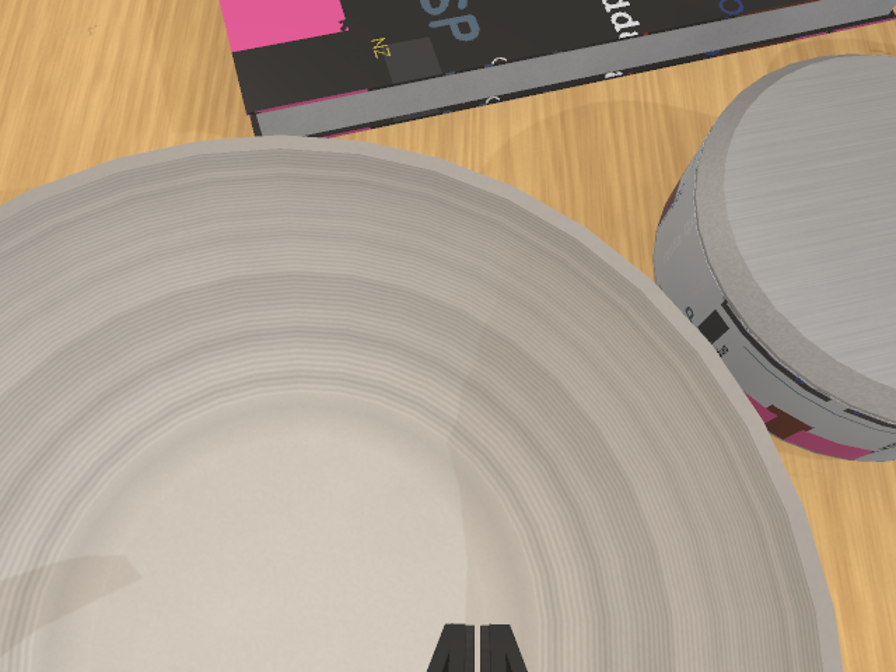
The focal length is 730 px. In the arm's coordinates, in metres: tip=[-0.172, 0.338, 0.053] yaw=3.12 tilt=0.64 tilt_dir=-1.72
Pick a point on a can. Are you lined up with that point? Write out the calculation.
Can: at (797, 251)
Going straight down, the gripper lands at: (455, 632)
Gap right in the picture ≈ 0.062 m
Gap up in the picture ≈ 0.067 m
Picture right, in the arm's axes = (cos(yaw), sin(yaw)) = (cos(3.12), sin(3.12)) = (-1.000, 0.022)
Picture up, in the arm's axes = (-sin(yaw), cos(yaw)) = (-0.022, -1.000)
Move = gap right · picture right + gap up · picture up = 0.062 · (-1.000, 0.022) + 0.067 · (-0.022, -1.000) = (-0.063, -0.066) m
New position = tip + move = (-0.172, 0.338) + (-0.063, -0.066) = (-0.235, 0.272) m
Length of the move = √((-0.063)² + (-0.066)²) = 0.091 m
Lined up (within 0.02 m)? 0.091 ≥ 0.02, so no
